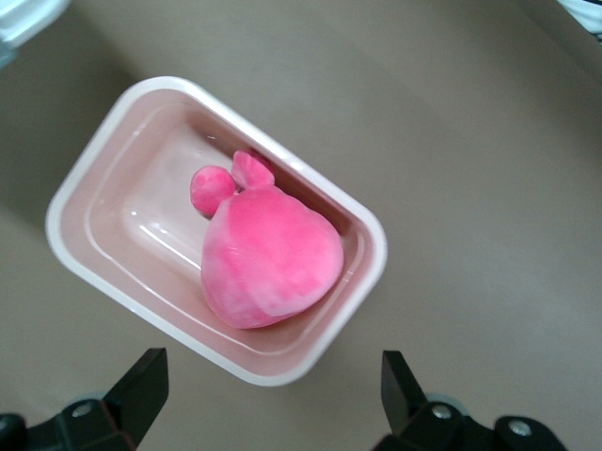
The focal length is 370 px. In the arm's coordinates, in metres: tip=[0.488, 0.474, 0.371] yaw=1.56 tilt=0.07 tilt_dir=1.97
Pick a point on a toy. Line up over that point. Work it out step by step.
Toy: at (249, 268)
Where the gripper would land: (278, 245)
Gap right in the picture ≈ -0.029 m
Gap up in the picture ≈ 0.000 m
Picture right, in the arm's axes = (cos(yaw), sin(yaw)) = (cos(1.56), sin(1.56)) = (0.011, 1.000)
Picture up, in the arm's axes = (-sin(yaw), cos(yaw)) = (-1.000, 0.011)
Move = gap right × picture right + gap up × picture up = -0.029 × (0.011, 1.000) + 0.000 × (-1.000, 0.011) = (0.000, -0.029) m
Target = tip + move = (0.488, 0.474) + (0.000, -0.029) = (0.488, 0.445) m
Length of the move = √(0.000² + (-0.029)²) = 0.029 m
Lined up before moving (within 0.02 m)? 0.029 ≥ 0.02, so no
